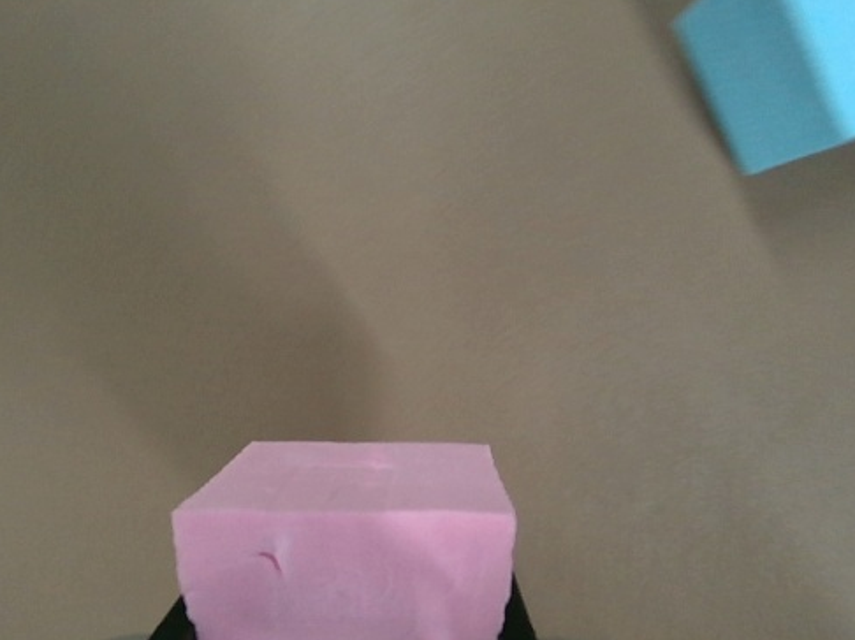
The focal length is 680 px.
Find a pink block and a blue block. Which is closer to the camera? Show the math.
Pink block: at (347, 567), depth ≈ 12.2 cm
Blue block: at (820, 39), depth ≈ 18.4 cm
Compare the depths: 12.2 < 18.4
Closer: pink block
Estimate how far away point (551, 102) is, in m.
0.242
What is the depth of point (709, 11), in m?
0.220
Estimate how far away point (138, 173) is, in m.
0.249
